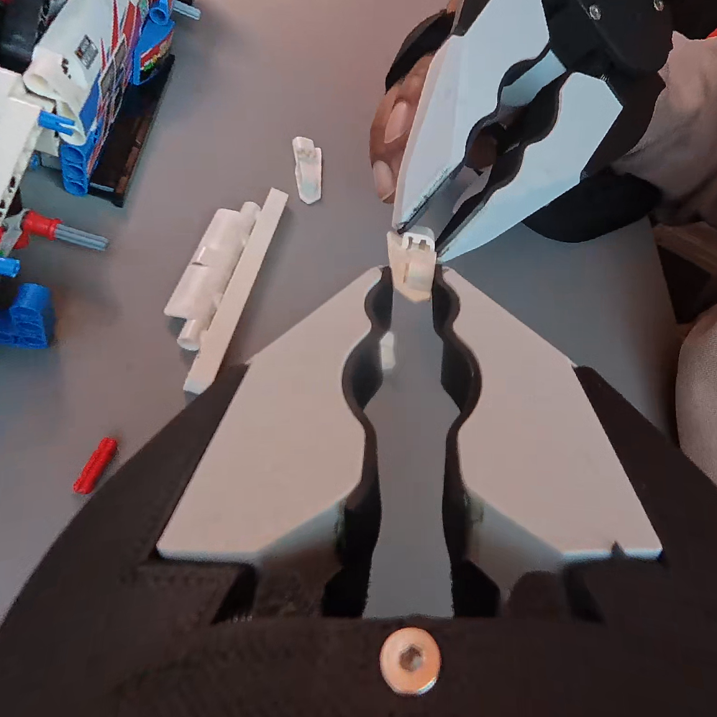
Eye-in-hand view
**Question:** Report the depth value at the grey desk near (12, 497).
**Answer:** 0.145 m

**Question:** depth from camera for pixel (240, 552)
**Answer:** 0.068 m

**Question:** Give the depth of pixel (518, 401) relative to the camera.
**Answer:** 0.086 m

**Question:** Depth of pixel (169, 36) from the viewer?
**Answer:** 0.225 m

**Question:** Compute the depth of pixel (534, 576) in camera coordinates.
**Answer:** 0.061 m

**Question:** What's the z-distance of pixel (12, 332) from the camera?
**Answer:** 0.156 m

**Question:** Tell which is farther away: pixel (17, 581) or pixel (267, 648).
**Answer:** pixel (17, 581)

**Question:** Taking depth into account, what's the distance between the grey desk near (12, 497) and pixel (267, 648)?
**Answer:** 0.120 m

